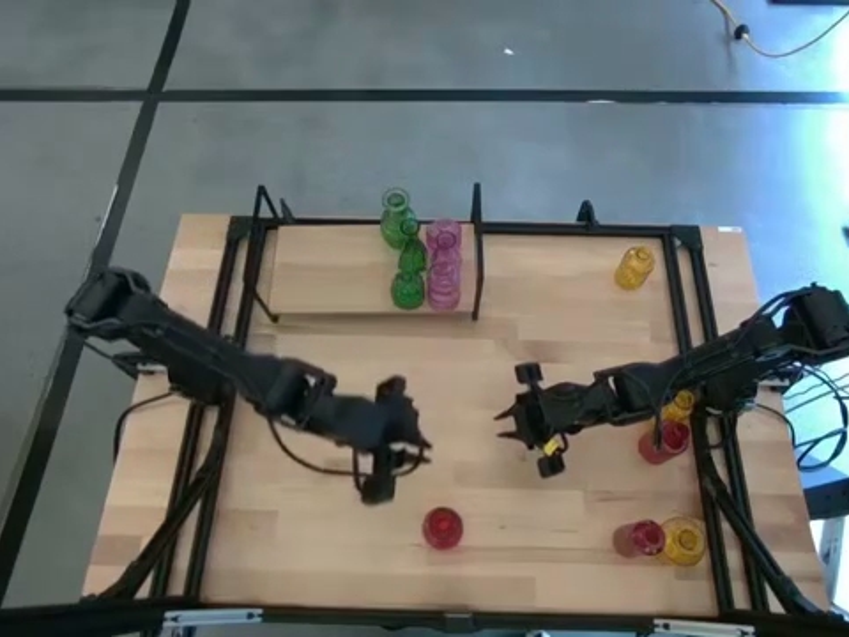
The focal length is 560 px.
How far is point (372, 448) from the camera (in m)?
0.767
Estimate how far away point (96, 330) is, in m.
0.666
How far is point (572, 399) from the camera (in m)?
0.774
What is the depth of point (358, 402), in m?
0.672
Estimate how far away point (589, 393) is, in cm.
76.4
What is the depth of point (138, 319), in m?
0.652
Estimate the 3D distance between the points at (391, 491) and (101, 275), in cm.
45.3
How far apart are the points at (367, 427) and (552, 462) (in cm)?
34.1
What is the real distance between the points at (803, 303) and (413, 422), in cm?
51.4
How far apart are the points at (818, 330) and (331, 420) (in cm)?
59.5
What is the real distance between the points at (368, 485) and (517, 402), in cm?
28.2
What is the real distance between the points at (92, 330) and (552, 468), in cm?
65.5
